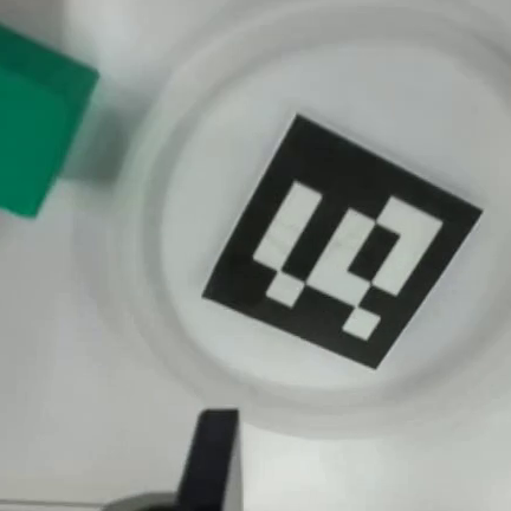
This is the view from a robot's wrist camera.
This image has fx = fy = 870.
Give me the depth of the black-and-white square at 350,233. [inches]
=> About 9 inches.
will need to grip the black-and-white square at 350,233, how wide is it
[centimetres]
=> About 5 centimetres.
